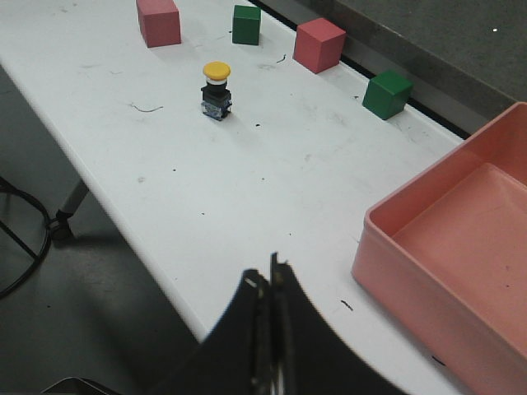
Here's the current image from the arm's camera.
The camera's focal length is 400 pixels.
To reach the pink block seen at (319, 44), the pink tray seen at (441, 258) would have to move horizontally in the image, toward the left.
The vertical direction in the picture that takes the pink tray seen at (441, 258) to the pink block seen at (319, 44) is up.
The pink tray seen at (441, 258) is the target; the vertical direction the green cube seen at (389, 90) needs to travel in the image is down.
